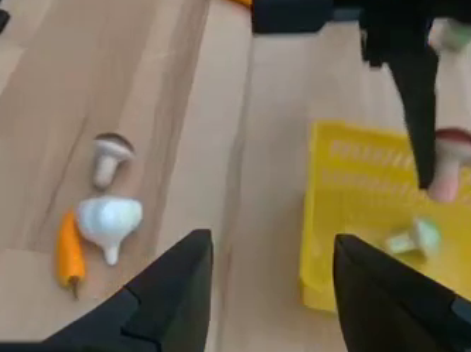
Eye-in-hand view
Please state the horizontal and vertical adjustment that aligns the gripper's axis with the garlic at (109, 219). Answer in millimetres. Shift 81 mm to the left and 60 mm down.
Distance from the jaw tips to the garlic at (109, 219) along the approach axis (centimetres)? It's 13.7 cm.
